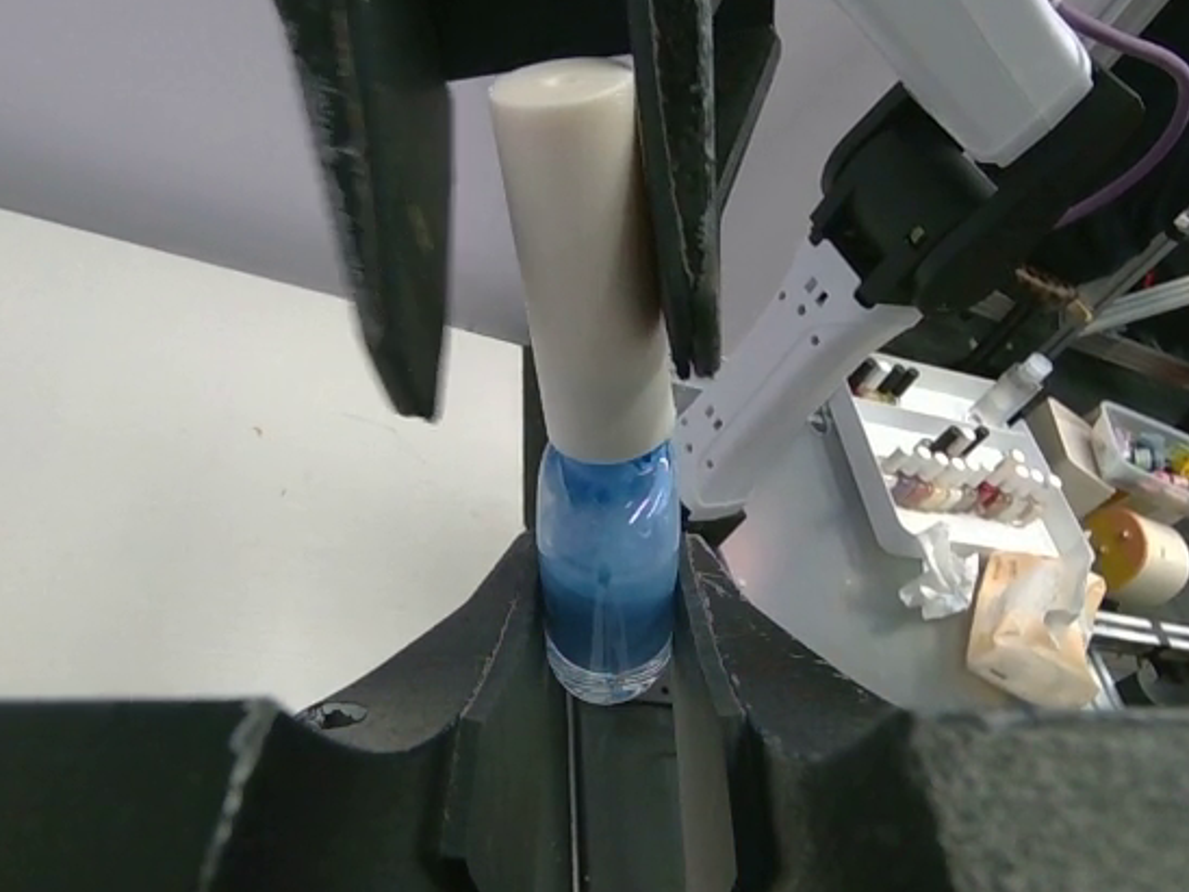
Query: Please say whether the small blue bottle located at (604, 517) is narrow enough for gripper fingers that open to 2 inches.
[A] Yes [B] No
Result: A
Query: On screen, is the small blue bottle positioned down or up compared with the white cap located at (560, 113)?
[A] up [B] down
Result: B
